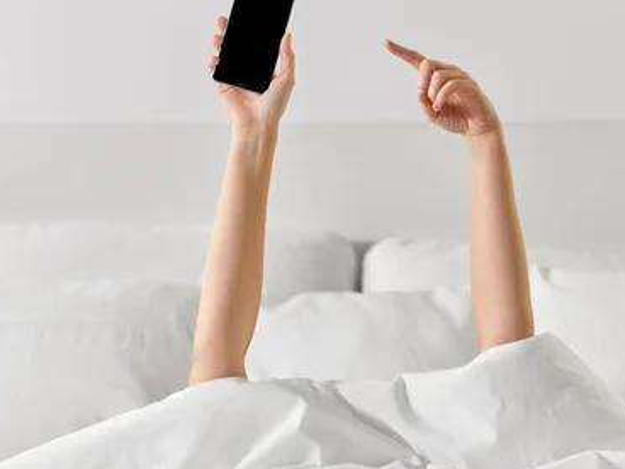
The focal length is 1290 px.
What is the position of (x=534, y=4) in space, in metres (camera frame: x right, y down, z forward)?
(0.44, -0.46, 2.56)

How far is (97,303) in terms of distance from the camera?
224cm

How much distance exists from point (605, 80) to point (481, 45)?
0.26 metres

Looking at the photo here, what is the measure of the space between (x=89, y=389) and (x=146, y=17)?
934 millimetres

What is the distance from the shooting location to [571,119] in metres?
2.54

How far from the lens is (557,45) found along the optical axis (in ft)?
8.37

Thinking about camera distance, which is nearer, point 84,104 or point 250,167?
point 250,167

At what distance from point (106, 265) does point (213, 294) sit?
23.2 inches

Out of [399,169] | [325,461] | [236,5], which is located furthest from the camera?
[399,169]

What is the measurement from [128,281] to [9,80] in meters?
0.70

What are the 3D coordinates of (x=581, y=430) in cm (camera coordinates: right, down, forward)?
(34, 25, 164)

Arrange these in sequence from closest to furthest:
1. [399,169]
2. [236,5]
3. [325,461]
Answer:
[325,461]
[236,5]
[399,169]

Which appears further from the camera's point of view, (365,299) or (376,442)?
(365,299)

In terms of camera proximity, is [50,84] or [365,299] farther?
[50,84]

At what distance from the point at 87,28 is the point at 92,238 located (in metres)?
0.51

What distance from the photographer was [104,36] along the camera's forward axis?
276 centimetres

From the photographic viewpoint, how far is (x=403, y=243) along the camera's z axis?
8.13 feet

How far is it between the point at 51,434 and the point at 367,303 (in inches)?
22.5

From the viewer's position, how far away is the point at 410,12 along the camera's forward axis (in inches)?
103

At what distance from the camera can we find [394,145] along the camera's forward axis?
2.54 m

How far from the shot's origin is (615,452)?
58.4 inches

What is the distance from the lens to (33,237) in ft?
8.40

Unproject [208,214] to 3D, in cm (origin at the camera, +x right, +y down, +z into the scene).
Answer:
(-21, -4, 266)
